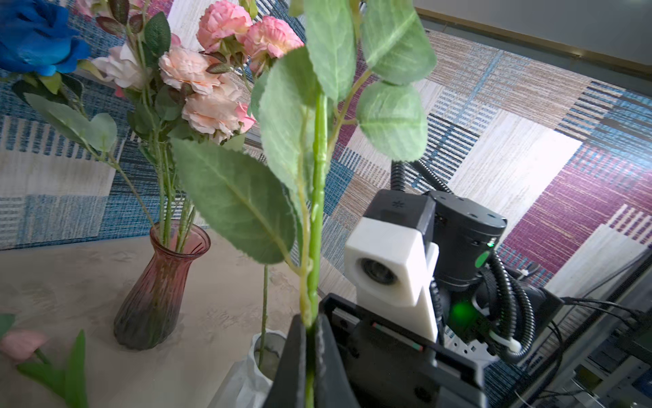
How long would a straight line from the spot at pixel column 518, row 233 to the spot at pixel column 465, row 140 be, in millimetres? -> 277 mm.
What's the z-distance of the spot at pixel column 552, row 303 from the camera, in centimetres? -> 37 cm.
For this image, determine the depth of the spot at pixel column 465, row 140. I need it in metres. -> 0.67 m.
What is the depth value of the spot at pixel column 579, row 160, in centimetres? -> 56 cm.
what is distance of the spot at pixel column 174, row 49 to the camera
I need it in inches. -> 11 in.
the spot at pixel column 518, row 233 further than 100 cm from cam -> No.
